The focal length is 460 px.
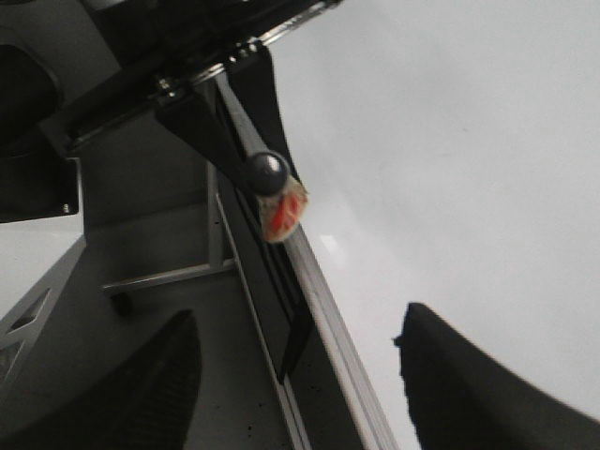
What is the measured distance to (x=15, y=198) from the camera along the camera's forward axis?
1.497 feet

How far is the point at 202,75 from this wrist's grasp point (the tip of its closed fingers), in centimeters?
13.6

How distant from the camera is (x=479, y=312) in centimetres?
28.9

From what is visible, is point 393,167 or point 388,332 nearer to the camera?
point 388,332

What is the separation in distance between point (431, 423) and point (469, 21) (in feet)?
1.174

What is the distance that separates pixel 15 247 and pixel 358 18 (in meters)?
0.417

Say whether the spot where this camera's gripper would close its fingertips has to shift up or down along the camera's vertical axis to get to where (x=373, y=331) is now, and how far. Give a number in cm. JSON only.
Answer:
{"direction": "down", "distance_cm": 4.8}

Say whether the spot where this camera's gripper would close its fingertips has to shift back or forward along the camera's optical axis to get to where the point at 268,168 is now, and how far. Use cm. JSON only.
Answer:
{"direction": "forward", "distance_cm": 6.1}

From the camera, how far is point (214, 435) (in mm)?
1031

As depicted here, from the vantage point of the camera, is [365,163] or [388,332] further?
[365,163]

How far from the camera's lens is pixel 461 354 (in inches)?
3.40

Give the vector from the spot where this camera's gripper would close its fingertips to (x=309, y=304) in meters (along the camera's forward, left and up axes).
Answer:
(0.222, -0.004, -0.034)

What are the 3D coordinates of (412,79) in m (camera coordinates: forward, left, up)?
(0.379, -0.089, 0.112)

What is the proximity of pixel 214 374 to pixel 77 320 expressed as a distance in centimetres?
42.0

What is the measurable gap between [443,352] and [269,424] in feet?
3.534

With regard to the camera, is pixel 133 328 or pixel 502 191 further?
pixel 133 328

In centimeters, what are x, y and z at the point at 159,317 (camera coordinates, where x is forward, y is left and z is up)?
(125.5, 39.2, -27.8)

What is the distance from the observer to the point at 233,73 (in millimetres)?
207

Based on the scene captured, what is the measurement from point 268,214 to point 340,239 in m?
0.171

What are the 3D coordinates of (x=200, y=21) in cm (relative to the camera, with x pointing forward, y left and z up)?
(18.4, 4.1, 7.7)

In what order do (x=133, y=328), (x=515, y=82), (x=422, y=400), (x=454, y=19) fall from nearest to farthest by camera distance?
(x=422, y=400), (x=515, y=82), (x=454, y=19), (x=133, y=328)

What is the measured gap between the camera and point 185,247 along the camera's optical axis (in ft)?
4.379

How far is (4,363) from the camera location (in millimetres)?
517

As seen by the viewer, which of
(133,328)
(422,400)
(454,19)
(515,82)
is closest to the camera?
(422,400)

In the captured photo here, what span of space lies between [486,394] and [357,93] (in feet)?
1.168

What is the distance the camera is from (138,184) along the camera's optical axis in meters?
1.305

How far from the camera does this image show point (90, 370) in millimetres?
1172
